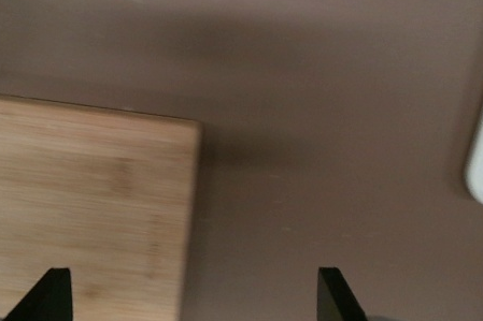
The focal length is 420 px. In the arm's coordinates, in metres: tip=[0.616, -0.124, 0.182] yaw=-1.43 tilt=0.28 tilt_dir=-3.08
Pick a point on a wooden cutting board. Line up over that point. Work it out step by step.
Wooden cutting board: at (32, 187)
Where the gripper would land: (213, 112)
Error right in the picture: about -0.153 m
Error up in the picture: about -0.058 m
Picture right, in the arm's axes = (cos(yaw), sin(yaw)) = (cos(-1.43), sin(-1.43)) = (0.140, -0.990)
Picture up, in the arm's axes = (-sin(yaw), cos(yaw)) = (0.990, 0.140)
Move = error right * picture right + error up * picture up = -0.153 * (0.140, -0.990) + (-0.058) * (0.990, 0.140) = (-0.079, 0.143) m
Target = tip + move = (0.616, -0.124) + (-0.079, 0.143) = (0.537, 0.019) m
Distance to move = sqrt((-0.079)^2 + 0.143^2) = 0.163 m
Lined up already (within 0.02 m)? 0.163 >= 0.02, so no
